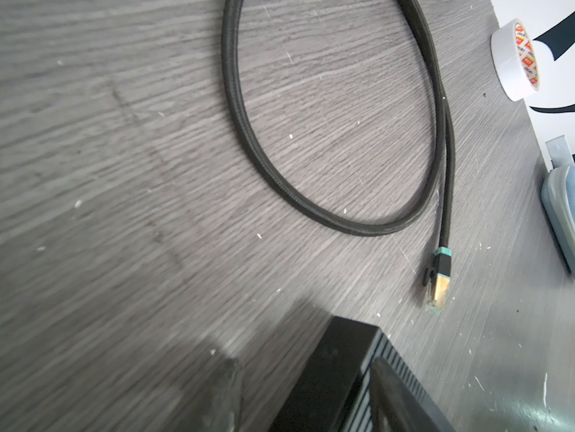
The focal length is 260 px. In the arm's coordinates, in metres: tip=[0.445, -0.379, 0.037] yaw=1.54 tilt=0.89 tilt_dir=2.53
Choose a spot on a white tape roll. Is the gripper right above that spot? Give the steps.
White tape roll: at (514, 61)
Where the gripper would land: (275, 366)
Gap right in the image ≈ 0.307 m
Gap up in the image ≈ 0.284 m
Image right, in the arm's axes = (cos(yaw), sin(yaw)) = (cos(1.54), sin(1.54)) = (0.031, 1.000)
Image up, in the arm's axes = (-sin(yaw), cos(yaw)) = (-1.000, 0.031)
Move = gap right × image right + gap up × image up = 0.307 × (0.031, 1.000) + 0.284 × (-1.000, 0.031) = (-0.274, 0.316) m
New position = tip + move = (0.445, -0.379) + (-0.274, 0.316) = (0.171, -0.063) m
Length of the move = √((-0.274)² + 0.316²) = 0.418 m
Lined up (within 0.02 m)? 0.418 ≥ 0.02, so no
